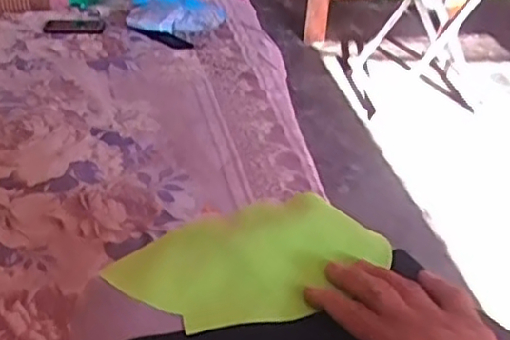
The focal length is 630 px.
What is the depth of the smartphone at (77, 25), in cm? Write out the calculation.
Edges: (43, 26), (105, 26)
True size across the view ≈ 14.5 cm
Size in the image = 105 - 43 = 62 px
Distance = focal length * true size / size in the image = 630 * 14.5 / 62 = 147.3 cm
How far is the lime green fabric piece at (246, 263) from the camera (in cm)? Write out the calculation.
Edges: (140, 302), (379, 234)
True size across the view ≈ 17.8 cm
Size in the image = sqrt((379 - 140)^2 + (302 - 234)^2) = 248 px
Distance = focal length * true size / size in the image = 630 * 17.8 / 248 = 45.2 cm
